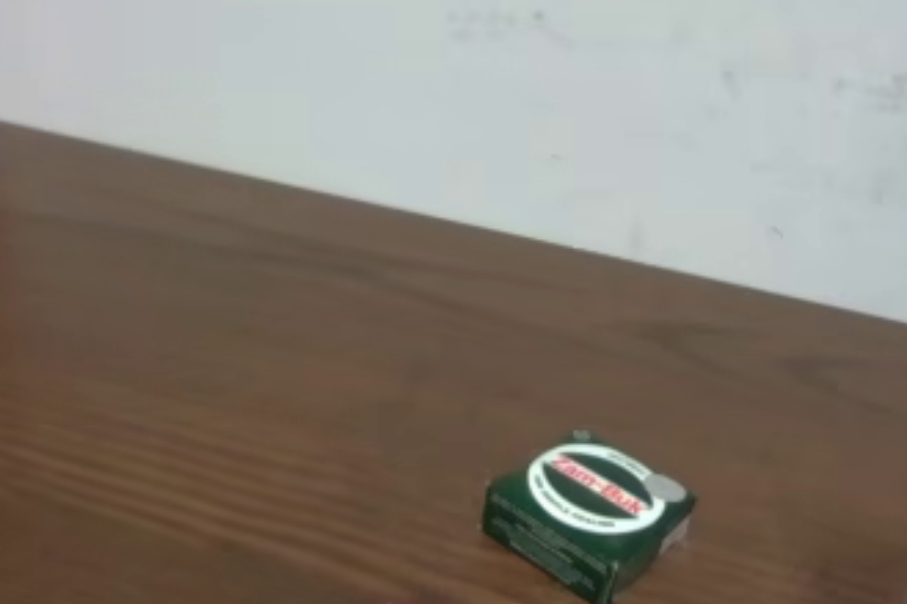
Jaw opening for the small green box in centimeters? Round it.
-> 6 centimetres
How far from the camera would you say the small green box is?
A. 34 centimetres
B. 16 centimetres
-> A
